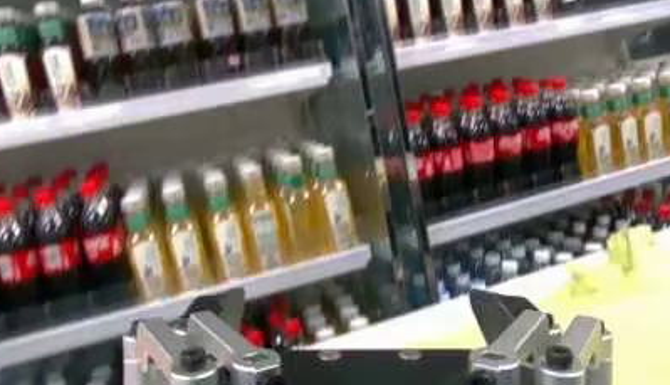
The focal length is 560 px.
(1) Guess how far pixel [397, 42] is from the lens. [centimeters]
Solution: 110.2
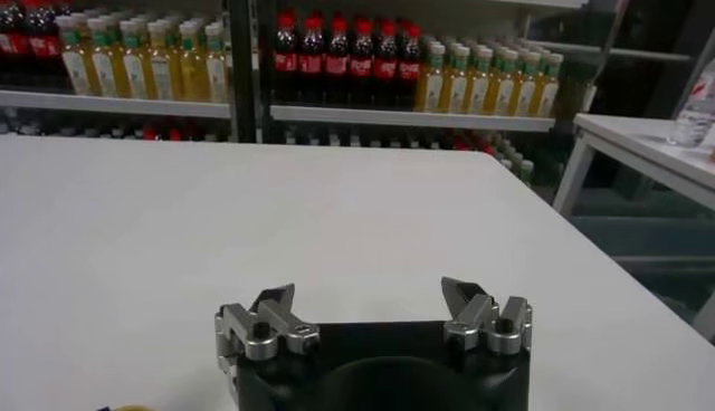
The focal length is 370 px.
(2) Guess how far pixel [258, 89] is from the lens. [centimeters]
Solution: 95.2
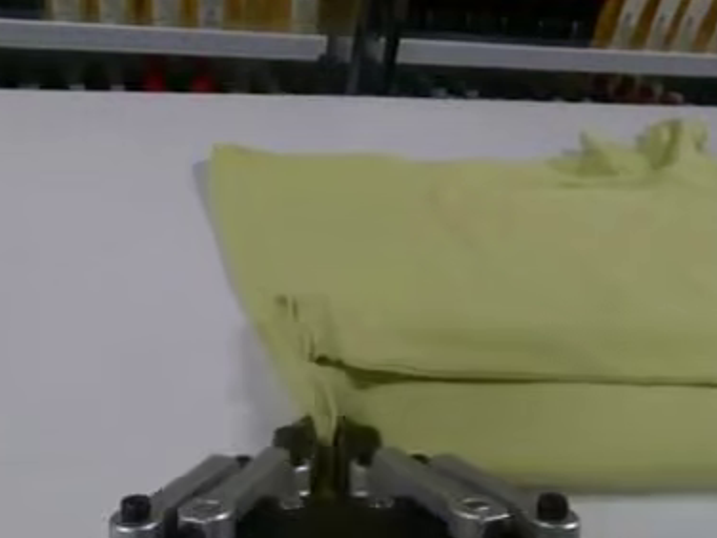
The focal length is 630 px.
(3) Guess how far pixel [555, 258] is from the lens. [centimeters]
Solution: 37.9
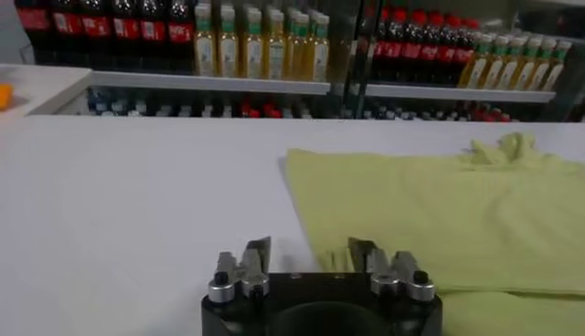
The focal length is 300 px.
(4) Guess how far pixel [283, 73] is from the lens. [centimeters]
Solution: 97.3
